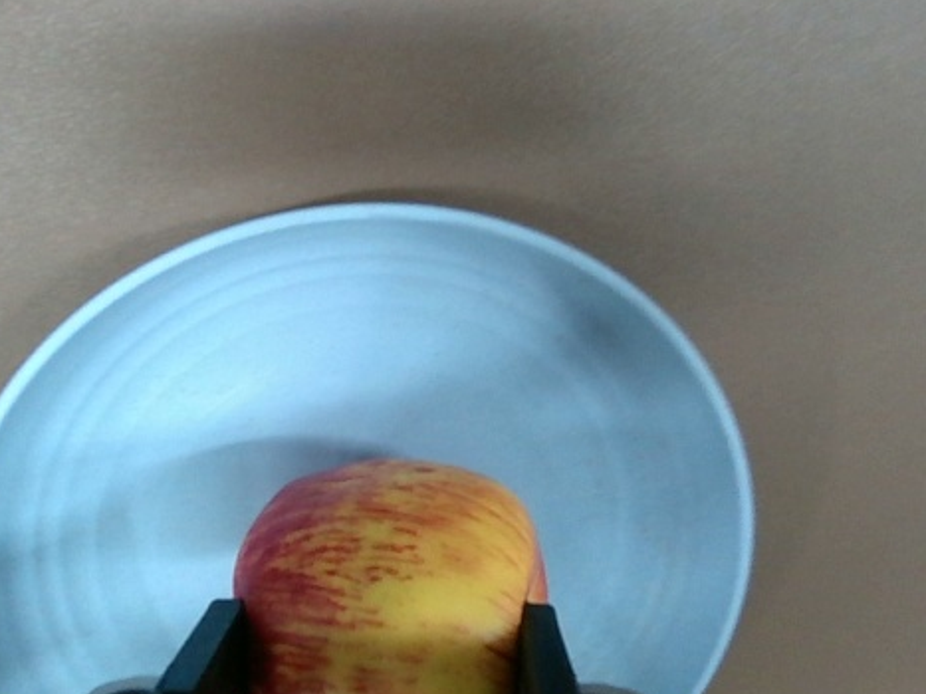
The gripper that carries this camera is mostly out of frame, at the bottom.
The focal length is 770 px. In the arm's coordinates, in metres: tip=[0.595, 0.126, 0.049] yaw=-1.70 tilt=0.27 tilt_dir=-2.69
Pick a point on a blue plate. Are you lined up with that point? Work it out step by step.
Blue plate: at (300, 342)
Spot straight below the gripper: (380, 669)
Gap right in the picture ≈ -0.013 m
Gap up in the picture ≈ 0.062 m
Picture right, in the arm's axes = (cos(yaw), sin(yaw)) = (cos(-1.70), sin(-1.70)) = (-0.129, -0.992)
Picture up, in the arm's axes = (-sin(yaw), cos(yaw)) = (0.992, -0.129)
Move = gap right × picture right + gap up × picture up = -0.013 × (-0.129, -0.992) + 0.062 × (0.992, -0.129) = (0.063, 0.005) m
Goal = tip + move = (0.595, 0.126) + (0.063, 0.005) = (0.658, 0.131) m
Length of the move = √(0.063² + 0.005²) = 0.063 m
Lined up (within 0.02 m)? 0.063 ≥ 0.02, so no
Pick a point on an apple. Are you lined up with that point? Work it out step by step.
Apple: at (385, 574)
Spot straight below the gripper: (380, 669)
Gap right in the picture ≈ 0.000 m
Gap up in the picture ≈ 0.038 m
Picture right, in the arm's axes = (cos(yaw), sin(yaw)) = (cos(-1.70), sin(-1.70)) = (-0.129, -0.992)
Picture up, in the arm's axes = (-sin(yaw), cos(yaw)) = (0.992, -0.129)
Move = gap right × picture right + gap up × picture up = 0.000 × (-0.129, -0.992) + 0.038 × (0.992, -0.129) = (0.038, -0.005) m
Goal = tip + move = (0.595, 0.126) + (0.038, -0.005) = (0.633, 0.121) m
Length of the move = √(0.038² + (-0.005)²) = 0.038 m
Lined up (within 0.02 m)? 0.038 ≥ 0.02, so no
